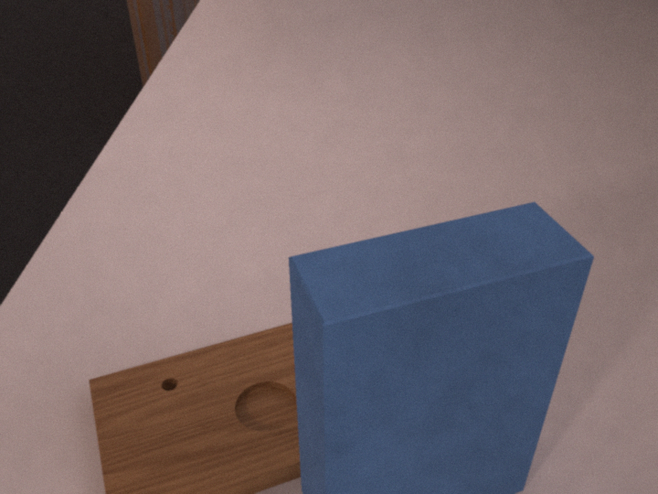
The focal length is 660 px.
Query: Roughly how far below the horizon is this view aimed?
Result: 38°
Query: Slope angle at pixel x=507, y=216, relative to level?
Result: 0°
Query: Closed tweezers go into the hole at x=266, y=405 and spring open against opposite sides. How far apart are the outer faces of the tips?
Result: 0.03 metres
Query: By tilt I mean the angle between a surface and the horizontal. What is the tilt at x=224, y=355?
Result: 0°
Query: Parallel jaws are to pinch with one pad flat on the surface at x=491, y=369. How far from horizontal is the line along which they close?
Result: 0°
